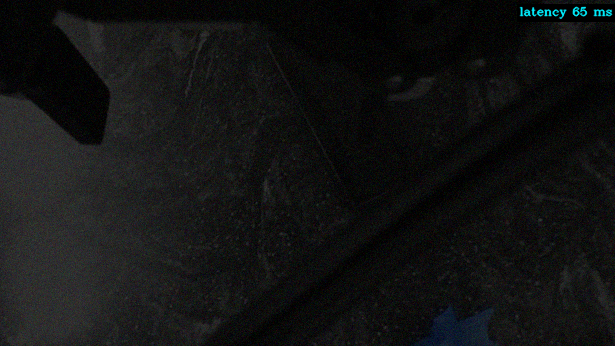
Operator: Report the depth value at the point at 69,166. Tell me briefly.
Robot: The depth at the point at 69,166 is 12.4 inches.
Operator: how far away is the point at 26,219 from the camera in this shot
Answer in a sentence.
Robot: In this image, the depth of the point at 26,219 is roughly 12.2 inches.
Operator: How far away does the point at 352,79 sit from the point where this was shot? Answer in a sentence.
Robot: The distance between the lens and the point at 352,79 is 12.3 inches.
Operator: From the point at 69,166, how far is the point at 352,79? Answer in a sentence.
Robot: The actual distance between the point at 69,166 and the point at 352,79 is close to 7.9 inches.
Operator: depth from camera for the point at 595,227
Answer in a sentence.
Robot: The z-distance from the camera to the point at 595,227 is 11.0 inches.
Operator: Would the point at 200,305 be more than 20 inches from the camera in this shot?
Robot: no
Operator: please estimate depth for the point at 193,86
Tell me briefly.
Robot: The point at 193,86 sits 12.7 inches from the camera.
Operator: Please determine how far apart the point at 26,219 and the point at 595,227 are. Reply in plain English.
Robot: Straight-line distance, the point at 26,219 to the point at 595,227: 14.5 inches.
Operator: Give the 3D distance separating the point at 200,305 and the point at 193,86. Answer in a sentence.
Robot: Between the point at 200,305 and the point at 193,86, the distance is 5.9 inches.
